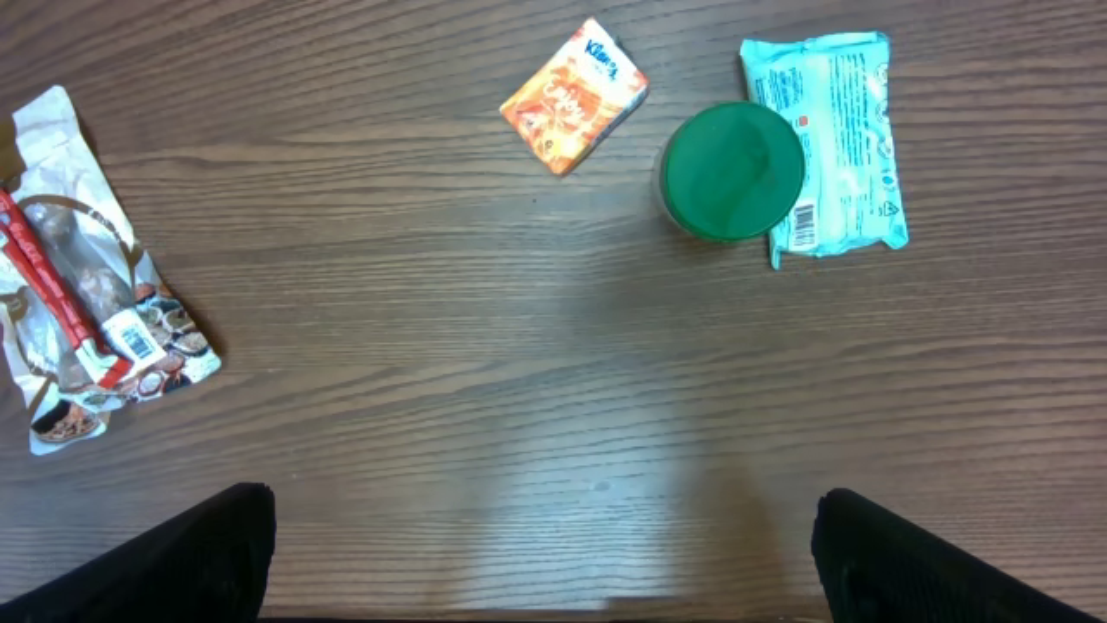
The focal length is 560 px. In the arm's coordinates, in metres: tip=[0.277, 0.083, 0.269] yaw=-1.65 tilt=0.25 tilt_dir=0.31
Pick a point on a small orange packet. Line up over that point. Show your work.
Small orange packet: at (582, 94)
Going straight down, the gripper lands at: (591, 279)
Offset right in the picture ≈ -0.007 m
Offset up in the picture ≈ 0.110 m
Picture right, in the arm's axes = (cos(yaw), sin(yaw)) = (cos(-1.65), sin(-1.65)) = (-0.079, -0.997)
Picture up, in the arm's axes = (-sin(yaw), cos(yaw)) = (0.997, -0.079)
Move = offset right * picture right + offset up * picture up = -0.007 * (-0.079, -0.997) + 0.110 * (0.997, -0.079) = (0.110, -0.002) m
Goal = tip + move = (0.277, 0.083) + (0.110, -0.002) = (0.387, 0.081) m
Length of the move = sqrt(0.110^2 + (-0.002)^2) = 0.110 m
Lined up before moving (within 0.02 m)? 0.110 >= 0.02, so no
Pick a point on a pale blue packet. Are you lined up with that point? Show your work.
Pale blue packet: at (817, 78)
Going straight down, the gripper lands at: (591, 279)
Offset right in the picture ≈ 0.120 m
Offset up in the picture ≈ 0.117 m
Picture right, in the arm's axes = (cos(yaw), sin(yaw)) = (cos(-1.65), sin(-1.65)) = (-0.079, -0.997)
Picture up, in the arm's axes = (-sin(yaw), cos(yaw)) = (0.997, -0.079)
Move = offset right * picture right + offset up * picture up = 0.120 * (-0.079, -0.997) + 0.117 * (0.997, -0.079) = (0.107, -0.129) m
Goal = tip + move = (0.277, 0.083) + (0.107, -0.129) = (0.384, -0.046) m
Length of the move = sqrt(0.107^2 + (-0.129)^2) = 0.168 m
Lined up (within 0.02 m)? 0.168 >= 0.02, so no
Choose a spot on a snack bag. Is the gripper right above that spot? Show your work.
Snack bag: at (106, 345)
Going straight down, the gripper lands at: (591, 279)
Offset right in the picture ≈ -0.333 m
Offset up in the picture ≈ -0.051 m
Picture right, in the arm's axes = (cos(yaw), sin(yaw)) = (cos(-1.65), sin(-1.65)) = (-0.079, -0.997)
Picture up, in the arm's axes = (-sin(yaw), cos(yaw)) = (0.997, -0.079)
Move = offset right * picture right + offset up * picture up = -0.333 * (-0.079, -0.997) + (-0.051) * (0.997, -0.079) = (-0.025, 0.336) m
Goal = tip + move = (0.277, 0.083) + (-0.025, 0.336) = (0.252, 0.419) m
Length of the move = sqrt((-0.025)^2 + 0.336^2) = 0.337 m
Lined up (within 0.02 m)? 0.337 >= 0.02, so no
